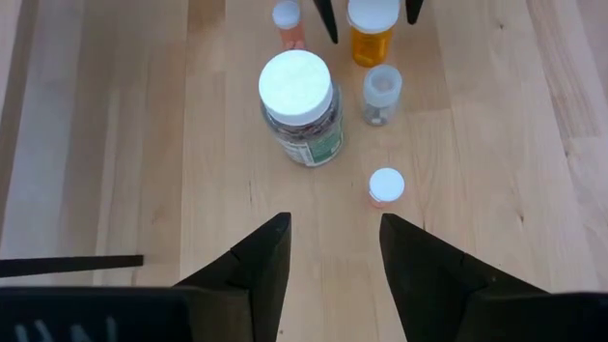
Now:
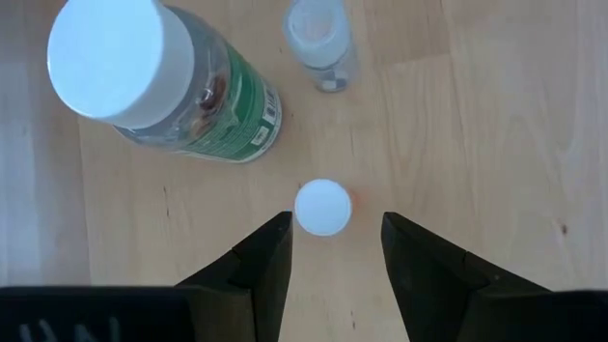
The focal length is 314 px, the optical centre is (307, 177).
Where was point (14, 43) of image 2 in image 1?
[139, 72]
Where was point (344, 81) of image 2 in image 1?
[384, 119]
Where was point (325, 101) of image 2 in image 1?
[371, 131]
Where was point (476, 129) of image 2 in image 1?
[468, 156]
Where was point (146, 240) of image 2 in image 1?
[231, 218]
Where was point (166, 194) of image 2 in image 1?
[251, 186]
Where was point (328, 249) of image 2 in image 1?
[371, 229]
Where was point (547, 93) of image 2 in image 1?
[509, 137]
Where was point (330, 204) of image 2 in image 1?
[391, 183]
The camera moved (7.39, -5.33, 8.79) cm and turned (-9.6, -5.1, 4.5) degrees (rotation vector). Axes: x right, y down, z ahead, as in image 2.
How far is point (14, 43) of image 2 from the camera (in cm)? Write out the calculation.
In image 1: (139, 72)
Lens distortion: small
Corrected for the turn = (139, 72) rotated by (9.6, 5.1, -4.5) degrees = (154, 29)
Shift in x = 154 − 14 = 140 px
Pixels from centre = 154 − 307 = -153 px
Depth = (focal length × move right − pixels from centre × move ahead) ÷ shift = (314 × 7.39 − (-153) × 8.79) ÷ 140 = (2320.46 − (-1344.87)) ÷ 140 = 3665.33 ÷ 140 = 26.2 cm
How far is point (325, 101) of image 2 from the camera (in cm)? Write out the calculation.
In image 1: (371, 131)
Lens distortion: small
Corrected for the turn = (371, 131) rotated by (9.6, 5.1, -4.5) degrees = (398, 67)
Shift in x = 398 − 325 = 73 px
Pixels from centre = 398 − 307 = 91 px
Depth = (focal length × move right − pixels from centre × move ahead) ÷ shift = (314 × 7.39 − 91 × 8.79) ÷ 73 = (2320.46 − 799.89) ÷ 73 = 1520.57 ÷ 73 = 20.8 cm
